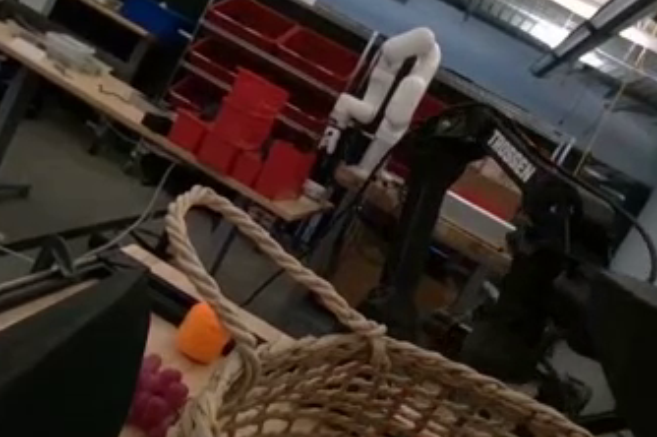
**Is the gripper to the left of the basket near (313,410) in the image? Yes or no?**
No.

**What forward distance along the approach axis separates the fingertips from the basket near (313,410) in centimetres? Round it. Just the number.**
28

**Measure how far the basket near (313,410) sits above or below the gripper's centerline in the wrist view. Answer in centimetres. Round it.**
down 24

